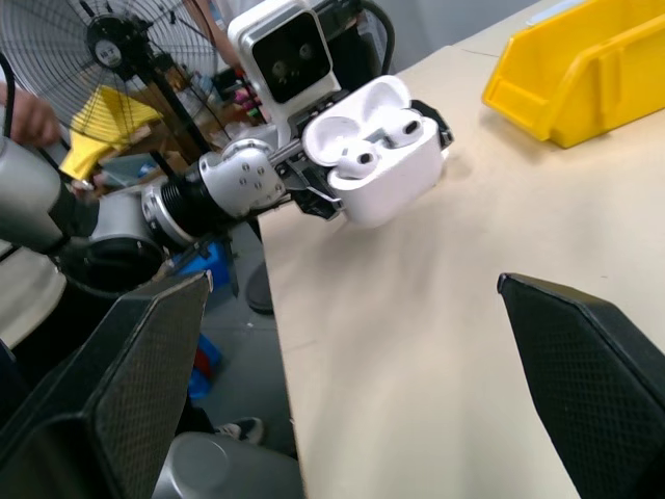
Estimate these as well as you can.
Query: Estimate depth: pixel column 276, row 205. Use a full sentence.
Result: The scene depth at pixel column 276, row 205 is 349 mm.
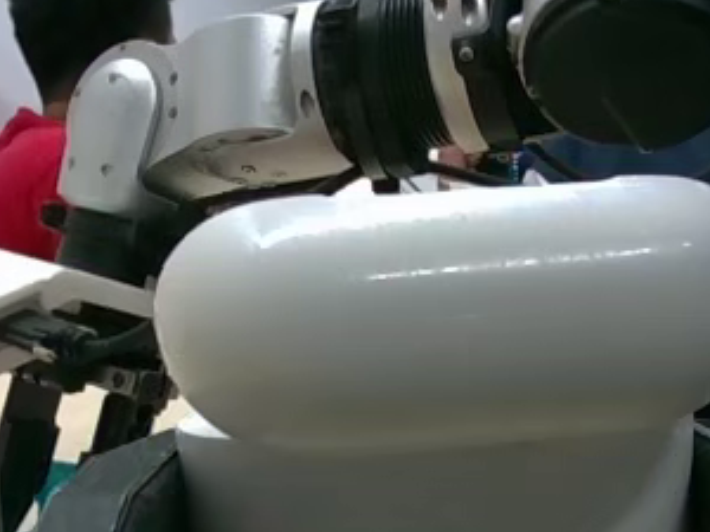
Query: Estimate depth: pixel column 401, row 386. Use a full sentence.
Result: The scene depth at pixel column 401, row 386 is 76 mm.
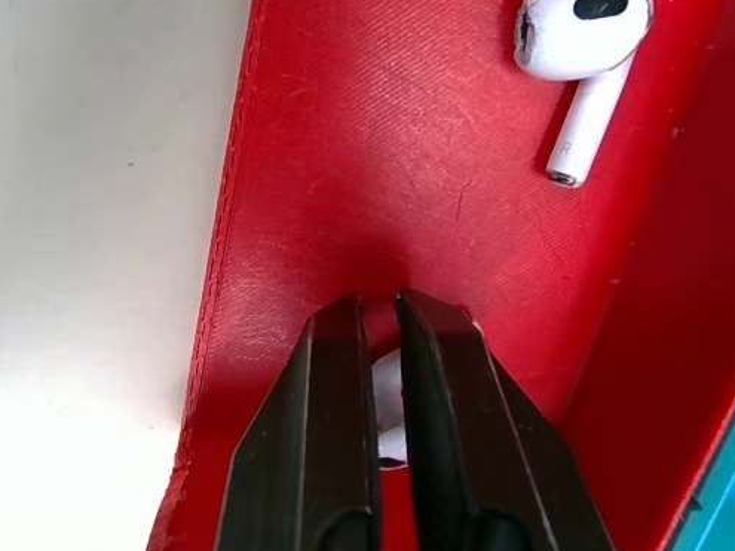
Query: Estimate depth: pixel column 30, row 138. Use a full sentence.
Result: The scene depth at pixel column 30, row 138 is 91 mm.
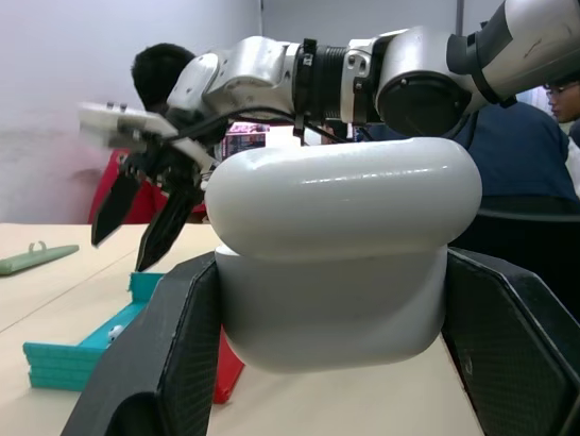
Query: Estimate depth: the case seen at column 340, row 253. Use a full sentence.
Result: The scene depth at the case seen at column 340, row 253 is 78 mm.
